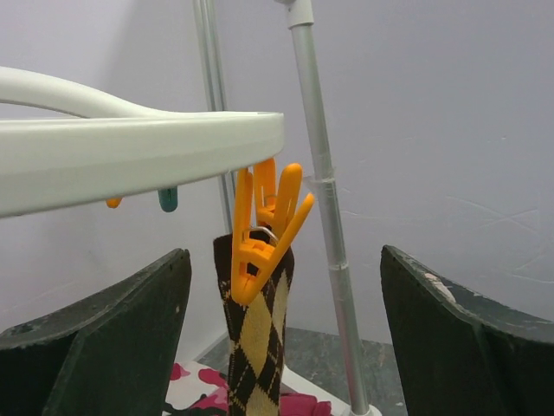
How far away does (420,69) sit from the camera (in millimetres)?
597

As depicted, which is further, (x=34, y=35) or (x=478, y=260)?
(x=478, y=260)

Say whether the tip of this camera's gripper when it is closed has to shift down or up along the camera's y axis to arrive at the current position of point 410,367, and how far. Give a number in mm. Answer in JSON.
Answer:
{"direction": "down", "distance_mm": 28}

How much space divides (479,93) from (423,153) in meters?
0.12

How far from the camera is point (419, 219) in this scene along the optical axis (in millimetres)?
650

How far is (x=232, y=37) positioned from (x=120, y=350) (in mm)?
762

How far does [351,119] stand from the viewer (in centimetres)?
66.9

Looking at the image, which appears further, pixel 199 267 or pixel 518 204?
pixel 199 267

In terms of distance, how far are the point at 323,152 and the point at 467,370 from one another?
0.33 meters

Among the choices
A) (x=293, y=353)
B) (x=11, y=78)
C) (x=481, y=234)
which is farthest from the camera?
(x=293, y=353)

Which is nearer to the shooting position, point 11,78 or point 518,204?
point 11,78

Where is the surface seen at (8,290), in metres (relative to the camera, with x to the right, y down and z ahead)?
(-0.334, 0.103, 0.473)

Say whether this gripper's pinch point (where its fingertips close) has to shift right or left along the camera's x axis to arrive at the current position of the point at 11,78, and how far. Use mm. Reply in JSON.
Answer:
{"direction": "left", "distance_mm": 136}

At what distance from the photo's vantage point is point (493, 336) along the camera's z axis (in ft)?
0.21

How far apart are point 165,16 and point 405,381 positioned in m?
0.74

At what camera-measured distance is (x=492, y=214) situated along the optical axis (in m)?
0.59

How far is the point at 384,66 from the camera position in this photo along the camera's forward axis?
62.3cm

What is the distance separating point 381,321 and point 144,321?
2.273 feet

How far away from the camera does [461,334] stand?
0.254 ft

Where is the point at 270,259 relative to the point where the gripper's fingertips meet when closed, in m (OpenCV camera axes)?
(-0.006, 0.003, 0.011)

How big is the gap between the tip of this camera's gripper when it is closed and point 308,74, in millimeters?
275

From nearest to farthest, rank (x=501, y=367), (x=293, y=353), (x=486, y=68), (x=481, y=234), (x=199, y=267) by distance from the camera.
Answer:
(x=501, y=367) → (x=486, y=68) → (x=481, y=234) → (x=293, y=353) → (x=199, y=267)

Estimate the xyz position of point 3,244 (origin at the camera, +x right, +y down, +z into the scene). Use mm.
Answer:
(-337, 45, 468)

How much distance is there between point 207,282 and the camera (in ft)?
2.59

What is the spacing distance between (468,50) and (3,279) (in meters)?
0.72

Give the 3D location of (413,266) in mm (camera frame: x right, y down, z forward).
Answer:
(43, 18, 115)

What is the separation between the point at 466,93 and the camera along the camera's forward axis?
0.57m
